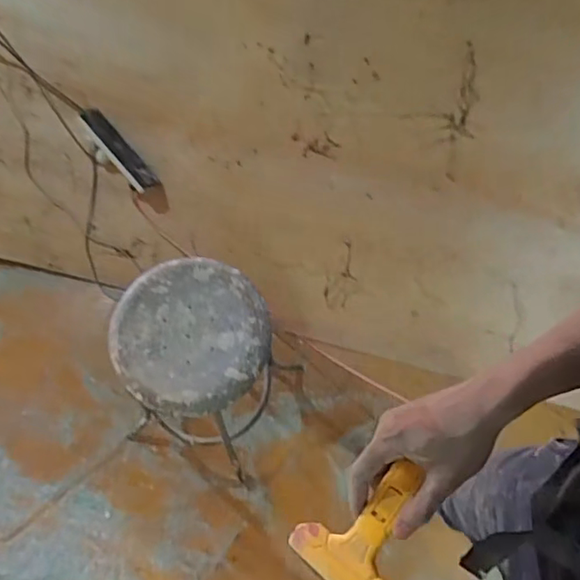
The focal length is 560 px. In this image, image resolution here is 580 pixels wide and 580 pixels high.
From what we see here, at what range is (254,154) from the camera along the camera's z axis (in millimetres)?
1364

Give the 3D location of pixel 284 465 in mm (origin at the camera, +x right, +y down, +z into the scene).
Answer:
(-14, 420, 1337)

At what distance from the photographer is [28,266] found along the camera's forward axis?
4.721ft

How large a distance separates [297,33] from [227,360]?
81.0cm

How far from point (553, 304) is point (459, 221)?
0.988ft

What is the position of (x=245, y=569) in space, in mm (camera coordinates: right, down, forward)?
(-101, 632, 1258)

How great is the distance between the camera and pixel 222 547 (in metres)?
1.274

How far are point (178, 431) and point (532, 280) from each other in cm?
90.5

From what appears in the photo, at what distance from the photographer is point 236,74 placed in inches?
50.39

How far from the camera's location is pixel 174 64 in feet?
4.165

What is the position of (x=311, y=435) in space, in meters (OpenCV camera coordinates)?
(0.052, 0.354, 1.359)

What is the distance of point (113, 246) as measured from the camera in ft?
4.637

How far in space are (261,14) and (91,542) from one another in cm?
124.3

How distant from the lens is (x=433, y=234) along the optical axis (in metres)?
1.383

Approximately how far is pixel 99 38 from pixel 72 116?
0.644ft

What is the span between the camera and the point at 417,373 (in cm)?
140.2

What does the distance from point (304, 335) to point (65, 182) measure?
2.308 feet

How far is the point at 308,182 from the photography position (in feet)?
4.540
